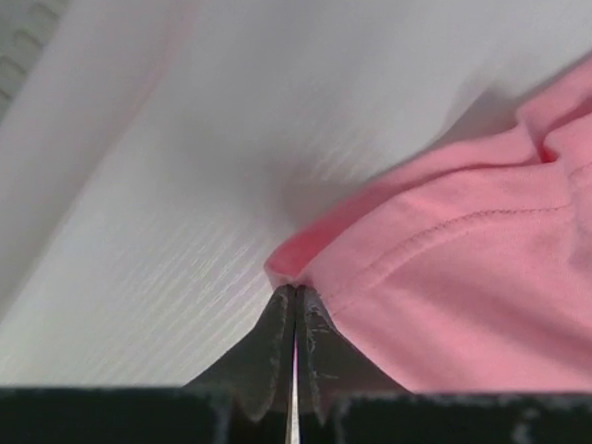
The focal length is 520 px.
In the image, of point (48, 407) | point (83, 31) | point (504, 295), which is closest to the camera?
point (48, 407)

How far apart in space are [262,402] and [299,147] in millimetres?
109

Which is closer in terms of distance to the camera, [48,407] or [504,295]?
[48,407]

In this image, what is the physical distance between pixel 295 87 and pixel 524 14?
7.5 cm

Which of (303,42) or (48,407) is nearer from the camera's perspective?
(48,407)

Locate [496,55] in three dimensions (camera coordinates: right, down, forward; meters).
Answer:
(0.063, -0.053, 0.162)

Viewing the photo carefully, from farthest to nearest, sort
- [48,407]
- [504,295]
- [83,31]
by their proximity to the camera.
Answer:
[504,295]
[83,31]
[48,407]

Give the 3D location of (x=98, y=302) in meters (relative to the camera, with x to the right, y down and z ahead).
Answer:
(-0.070, 0.028, 0.180)

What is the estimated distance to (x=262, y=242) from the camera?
17.6cm

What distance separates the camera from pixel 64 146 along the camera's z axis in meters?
0.165

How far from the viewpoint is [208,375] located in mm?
85

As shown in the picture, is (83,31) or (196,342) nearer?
(83,31)

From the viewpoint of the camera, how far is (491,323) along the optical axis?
0.181 m

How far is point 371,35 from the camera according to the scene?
0.526 feet

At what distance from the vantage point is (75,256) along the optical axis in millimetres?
175

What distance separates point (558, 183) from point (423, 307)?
0.061 m

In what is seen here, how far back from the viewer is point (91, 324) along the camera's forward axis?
0.182 m

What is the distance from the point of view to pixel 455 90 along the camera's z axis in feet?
0.541

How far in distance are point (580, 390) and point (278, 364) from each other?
15.4 cm

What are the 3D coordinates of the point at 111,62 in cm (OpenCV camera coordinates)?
(-5.7, -4.9, 15.9)

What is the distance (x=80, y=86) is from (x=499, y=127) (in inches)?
5.29

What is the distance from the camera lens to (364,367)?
88mm

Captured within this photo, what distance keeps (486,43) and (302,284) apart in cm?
9.8
